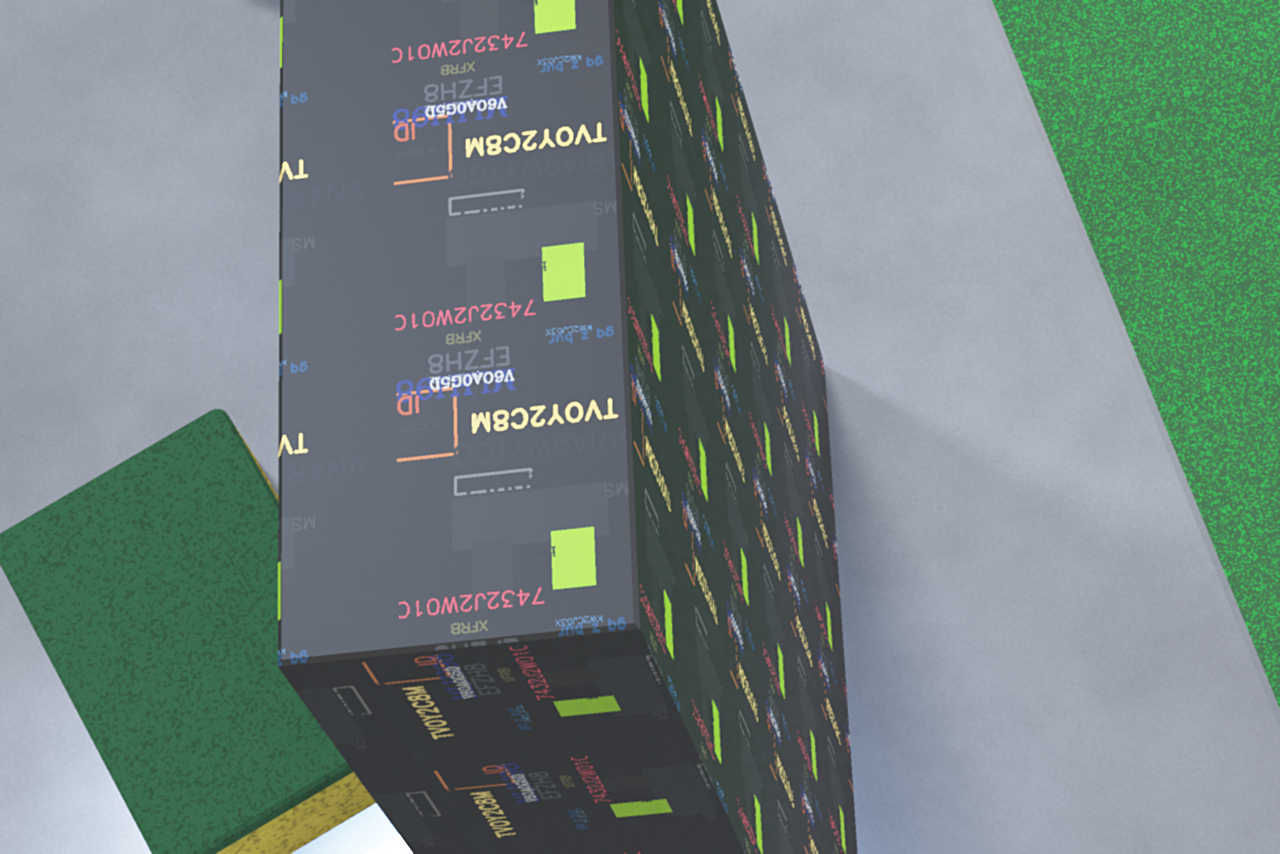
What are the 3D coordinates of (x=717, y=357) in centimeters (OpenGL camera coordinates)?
(1.5, 1.3, -71.1)

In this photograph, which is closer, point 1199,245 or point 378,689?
point 378,689

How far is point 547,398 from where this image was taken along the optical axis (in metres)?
0.59

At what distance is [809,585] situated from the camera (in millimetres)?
837

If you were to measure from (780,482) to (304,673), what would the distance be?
23.4 cm

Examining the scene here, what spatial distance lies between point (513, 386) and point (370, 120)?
5.7 cm

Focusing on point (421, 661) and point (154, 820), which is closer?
point (421, 661)

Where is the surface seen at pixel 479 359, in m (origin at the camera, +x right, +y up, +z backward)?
(-0.026, 0.011, -0.596)

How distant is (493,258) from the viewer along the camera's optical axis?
0.60 m

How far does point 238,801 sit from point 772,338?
0.18m

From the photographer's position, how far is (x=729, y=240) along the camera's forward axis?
2.473ft

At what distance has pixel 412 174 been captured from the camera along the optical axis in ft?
2.01

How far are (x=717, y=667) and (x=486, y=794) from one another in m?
0.05

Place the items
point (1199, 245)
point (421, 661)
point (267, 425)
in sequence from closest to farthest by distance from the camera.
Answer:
1. point (421, 661)
2. point (267, 425)
3. point (1199, 245)

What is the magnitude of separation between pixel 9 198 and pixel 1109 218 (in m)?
0.91

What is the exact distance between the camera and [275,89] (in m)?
1.00

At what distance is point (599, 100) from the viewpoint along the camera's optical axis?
61.2 cm

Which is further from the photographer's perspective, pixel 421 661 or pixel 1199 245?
pixel 1199 245

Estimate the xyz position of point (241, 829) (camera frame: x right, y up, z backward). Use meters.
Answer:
(-0.095, -0.096, -0.880)

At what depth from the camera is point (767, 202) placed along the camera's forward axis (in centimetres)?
83.9

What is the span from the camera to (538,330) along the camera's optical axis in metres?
0.60

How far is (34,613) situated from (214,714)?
0.183ft

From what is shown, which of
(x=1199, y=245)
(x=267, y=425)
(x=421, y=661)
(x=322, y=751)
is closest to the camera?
(x=421, y=661)
